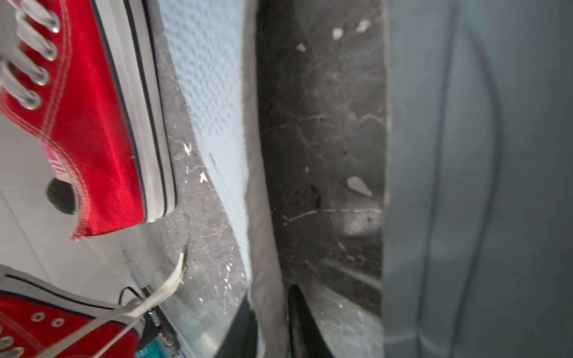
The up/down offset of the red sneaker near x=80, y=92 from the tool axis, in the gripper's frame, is 7.7 centimetres up.
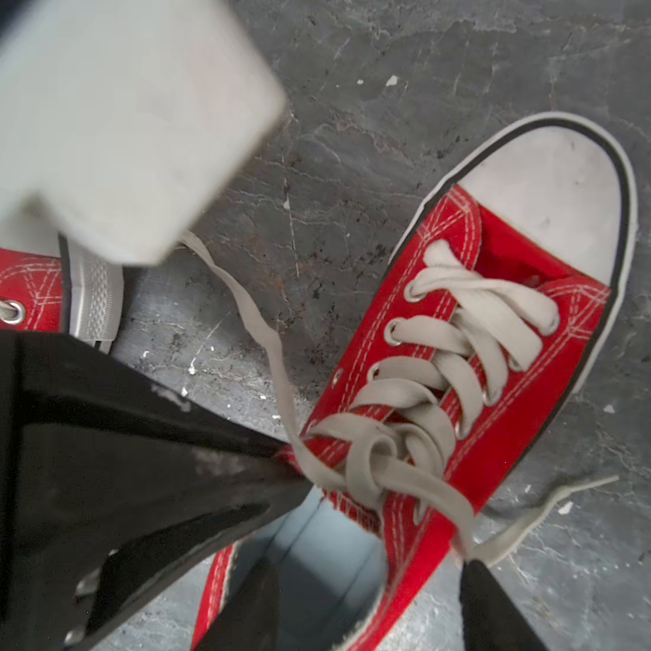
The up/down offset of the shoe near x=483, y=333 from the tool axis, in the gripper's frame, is 3.3 centimetres up.
